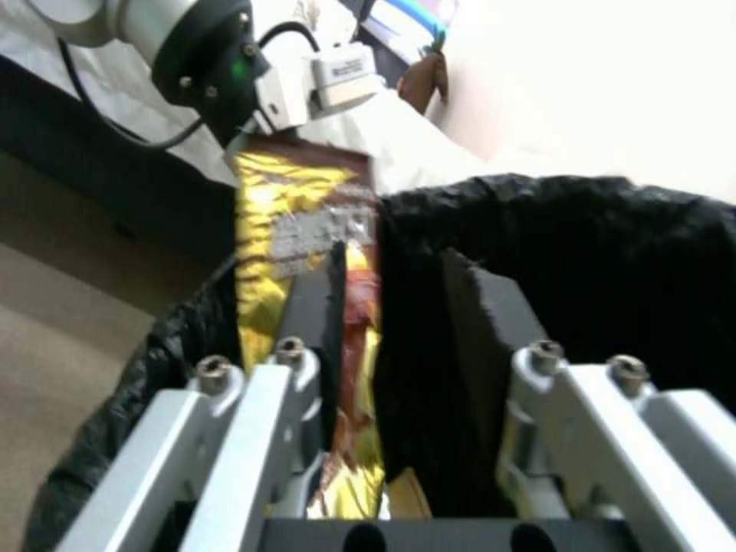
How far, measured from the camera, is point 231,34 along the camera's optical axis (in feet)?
0.674

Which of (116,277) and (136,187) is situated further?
(116,277)

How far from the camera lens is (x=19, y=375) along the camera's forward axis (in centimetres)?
57.9

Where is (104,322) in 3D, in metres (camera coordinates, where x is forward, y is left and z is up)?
(0.711, 0.502, -0.063)

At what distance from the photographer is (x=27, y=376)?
0.585 meters

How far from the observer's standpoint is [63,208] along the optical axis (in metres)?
0.829

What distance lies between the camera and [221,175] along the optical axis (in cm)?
58.2

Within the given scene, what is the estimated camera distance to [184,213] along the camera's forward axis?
2.043ft

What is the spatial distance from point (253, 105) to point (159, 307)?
0.718 m

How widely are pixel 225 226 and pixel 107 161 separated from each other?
7.62 inches

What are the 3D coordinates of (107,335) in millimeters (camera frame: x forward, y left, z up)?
(700, 489, -80)

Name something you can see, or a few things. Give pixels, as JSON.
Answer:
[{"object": "shiny gold-and-dark snack wrapper", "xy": [284, 223]}]

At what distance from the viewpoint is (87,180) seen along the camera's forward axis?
59.6 cm

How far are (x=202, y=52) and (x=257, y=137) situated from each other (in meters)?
0.044

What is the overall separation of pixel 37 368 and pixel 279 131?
632 mm

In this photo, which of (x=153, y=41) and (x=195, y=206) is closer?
(x=153, y=41)

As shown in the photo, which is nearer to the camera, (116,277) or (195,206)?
(195,206)

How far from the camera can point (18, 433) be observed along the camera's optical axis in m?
0.532
